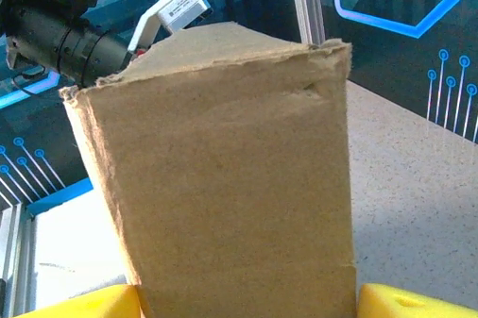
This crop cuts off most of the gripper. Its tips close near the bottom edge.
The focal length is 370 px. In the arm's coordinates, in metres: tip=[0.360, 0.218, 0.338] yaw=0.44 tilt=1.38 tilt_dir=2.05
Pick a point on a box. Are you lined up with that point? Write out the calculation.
Box: at (213, 142)
Where the gripper would land, going straight down: (246, 303)
Offset right in the picture ≈ 0.003 m
Offset up in the picture ≈ 0.011 m
Picture right, in the arm's axes = (cos(yaw), sin(yaw)) = (cos(0.44), sin(0.44)) = (0.905, 0.426)
Picture up, in the arm's axes = (-sin(yaw), cos(yaw)) = (-0.426, 0.905)
Move = offset right · picture right + offset up · picture up = 0.003 · (0.905, 0.426) + 0.011 · (-0.426, 0.905) = (-0.002, 0.011) m
Target = tip + move = (0.360, 0.218) + (-0.002, 0.011) = (0.358, 0.229) m
Distance to move = √((-0.002)² + 0.011²) = 0.011 m
Lined up (within 0.02 m)? 0.011 < 0.02, so yes
